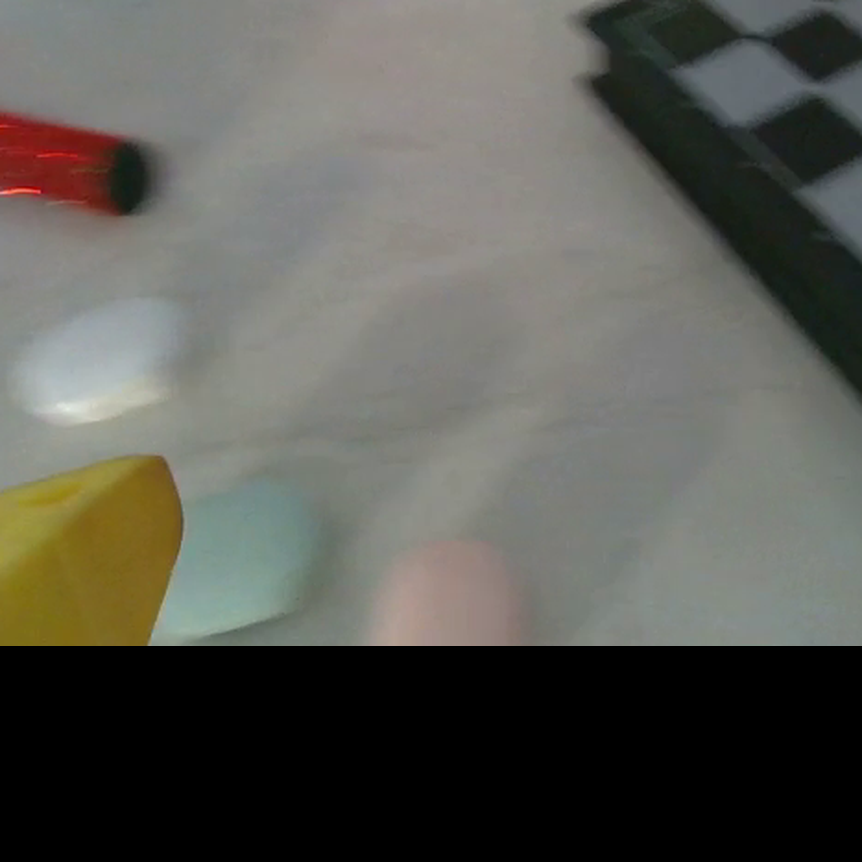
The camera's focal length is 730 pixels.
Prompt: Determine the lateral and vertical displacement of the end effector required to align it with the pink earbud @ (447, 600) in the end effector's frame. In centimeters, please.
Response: 2.5 centimeters left and 12.5 centimeters down, then it's aligned.

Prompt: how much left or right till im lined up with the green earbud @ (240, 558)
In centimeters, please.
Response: That's 9.2 centimeters left.

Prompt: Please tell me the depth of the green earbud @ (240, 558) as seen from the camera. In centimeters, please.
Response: Approximately 22.7 centimeters.

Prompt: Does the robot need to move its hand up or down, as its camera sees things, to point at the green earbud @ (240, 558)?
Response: It's down.

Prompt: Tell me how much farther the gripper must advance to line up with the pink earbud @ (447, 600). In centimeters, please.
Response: Around 7.4 centimeters to go.

